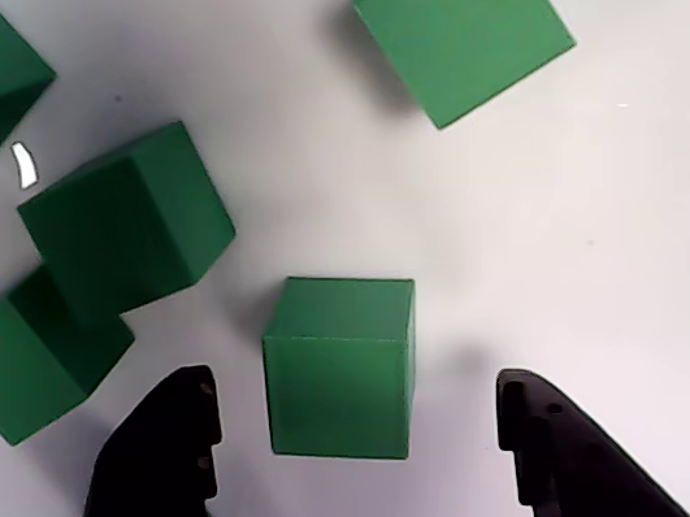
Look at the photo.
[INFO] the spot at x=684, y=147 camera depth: 10 centimetres
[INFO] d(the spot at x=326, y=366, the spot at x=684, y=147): 7 centimetres
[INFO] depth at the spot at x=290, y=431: 11 centimetres
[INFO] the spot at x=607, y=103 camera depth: 10 centimetres
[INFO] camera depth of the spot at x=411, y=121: 11 centimetres
